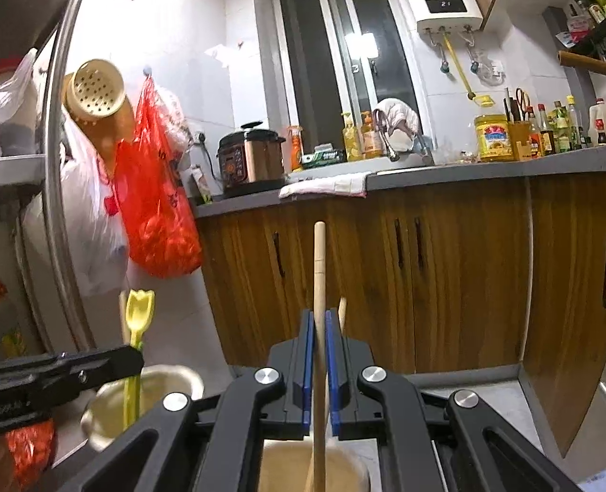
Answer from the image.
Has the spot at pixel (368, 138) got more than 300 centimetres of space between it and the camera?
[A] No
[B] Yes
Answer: [A]
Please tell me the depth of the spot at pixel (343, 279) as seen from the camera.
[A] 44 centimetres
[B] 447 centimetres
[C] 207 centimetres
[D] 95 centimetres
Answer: [D]
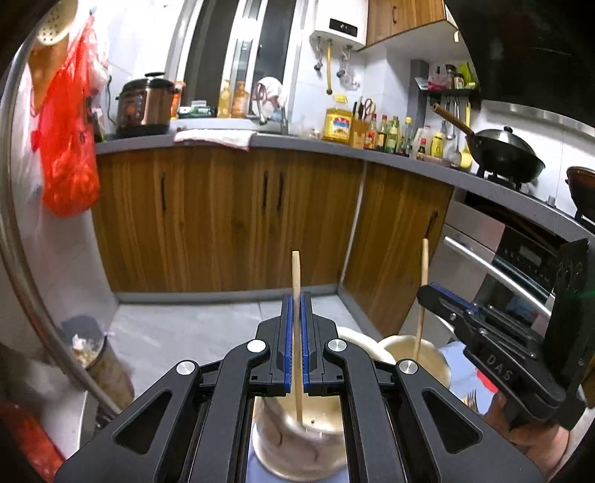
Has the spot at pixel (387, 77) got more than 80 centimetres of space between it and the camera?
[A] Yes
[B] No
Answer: [A]
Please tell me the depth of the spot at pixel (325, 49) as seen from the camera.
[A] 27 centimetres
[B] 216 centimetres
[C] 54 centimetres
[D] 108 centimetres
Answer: [D]
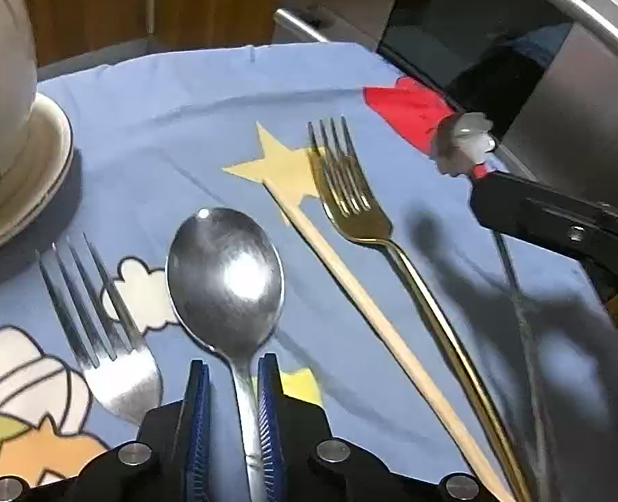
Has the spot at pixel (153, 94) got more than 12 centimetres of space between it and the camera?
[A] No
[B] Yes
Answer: [B]
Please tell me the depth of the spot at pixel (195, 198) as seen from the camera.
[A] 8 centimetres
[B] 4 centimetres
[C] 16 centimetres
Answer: [C]
